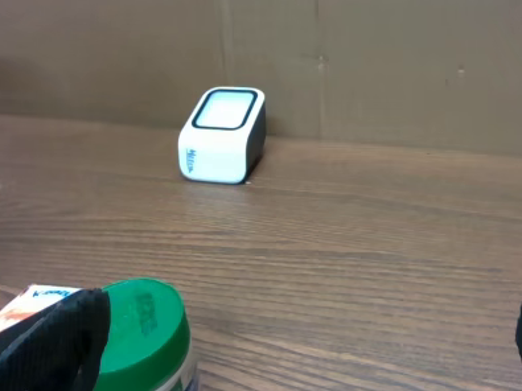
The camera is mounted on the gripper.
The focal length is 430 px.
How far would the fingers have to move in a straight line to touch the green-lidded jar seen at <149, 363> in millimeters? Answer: 155 millimetres
